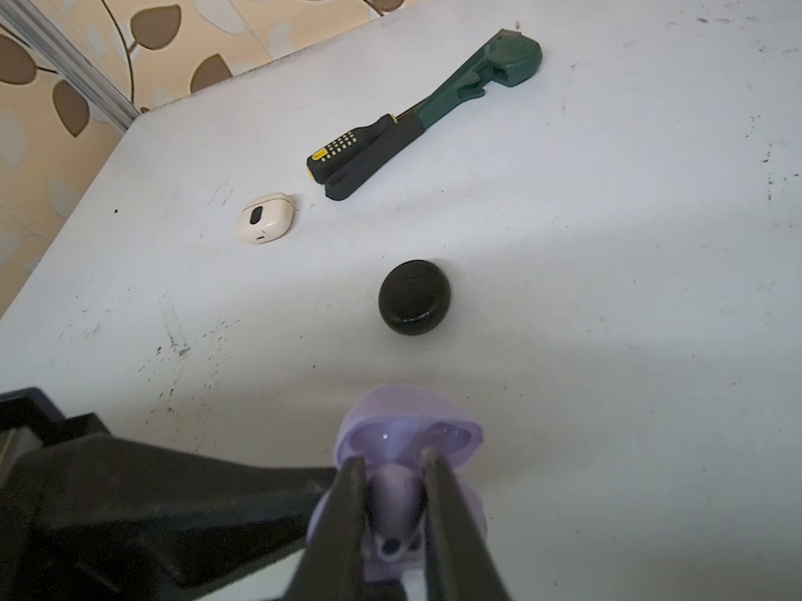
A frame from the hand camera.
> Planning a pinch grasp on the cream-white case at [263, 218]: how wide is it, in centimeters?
5.4cm.
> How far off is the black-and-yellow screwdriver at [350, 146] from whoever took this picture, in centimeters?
38.1cm.
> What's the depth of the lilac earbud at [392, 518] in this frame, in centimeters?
8.7cm.
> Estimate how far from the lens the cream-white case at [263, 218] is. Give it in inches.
14.7in.
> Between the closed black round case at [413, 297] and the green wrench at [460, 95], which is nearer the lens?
The closed black round case.
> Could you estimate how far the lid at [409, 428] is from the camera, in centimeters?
10.7cm.
